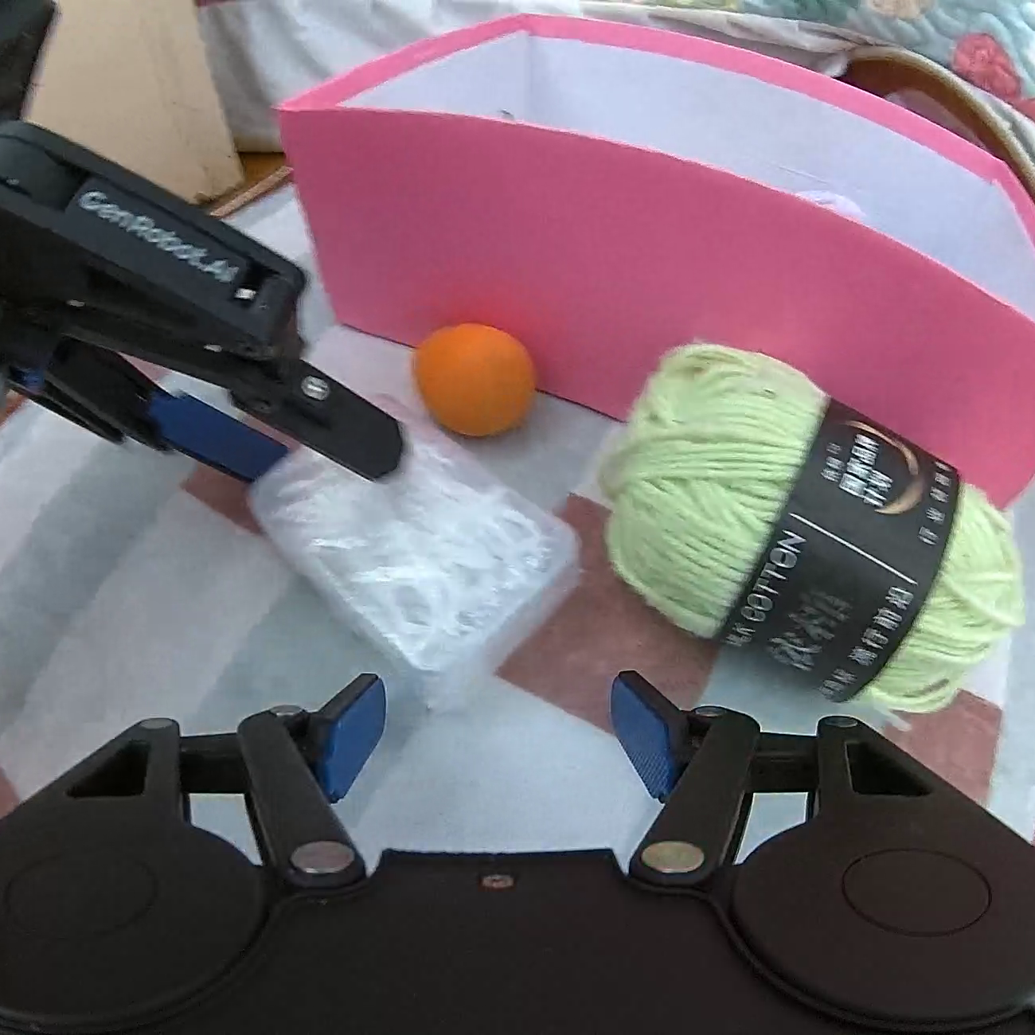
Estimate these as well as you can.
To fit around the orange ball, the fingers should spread 46mm.
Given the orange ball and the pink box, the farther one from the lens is the orange ball.
